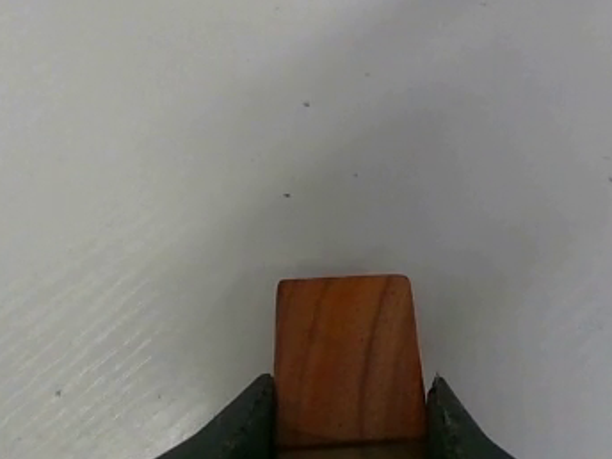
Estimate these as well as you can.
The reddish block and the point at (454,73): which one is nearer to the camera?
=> reddish block
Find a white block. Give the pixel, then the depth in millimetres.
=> not in frame
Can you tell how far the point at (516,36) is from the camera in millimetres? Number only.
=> 170
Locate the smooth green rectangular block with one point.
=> not in this picture
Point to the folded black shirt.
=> not in the image
